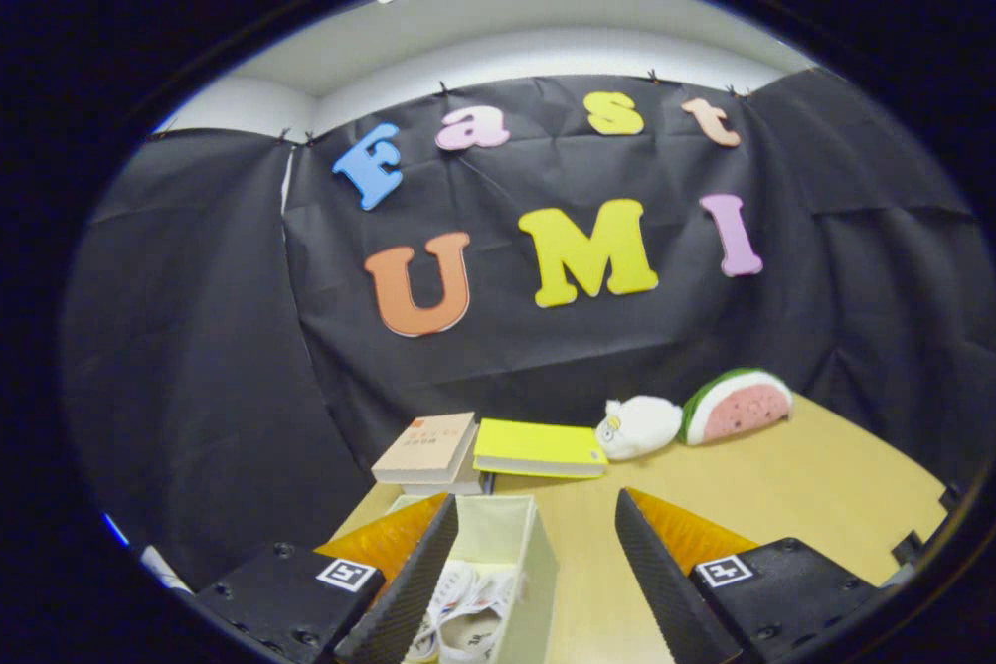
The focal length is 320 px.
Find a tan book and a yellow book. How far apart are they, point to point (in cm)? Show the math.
Tan book: pixel (426, 447), depth ≈ 62.3 cm
Yellow book: pixel (538, 449), depth ≈ 61.9 cm
Offset in the image plane ≈ 23.3 cm
Depth offset = 62.3 − 61.9 = 0.4 cm
Straight-line distance = √(offset in the image plane² + depth offset²) = √(23.3² + 0.4²) = 23.3 cm
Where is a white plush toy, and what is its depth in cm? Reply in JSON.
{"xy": [639, 426], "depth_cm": 63.0}
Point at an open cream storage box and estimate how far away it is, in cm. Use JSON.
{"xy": [536, 586], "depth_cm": 26.3}
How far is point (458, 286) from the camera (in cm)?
86.5
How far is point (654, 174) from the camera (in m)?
0.754
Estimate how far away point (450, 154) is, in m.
0.751
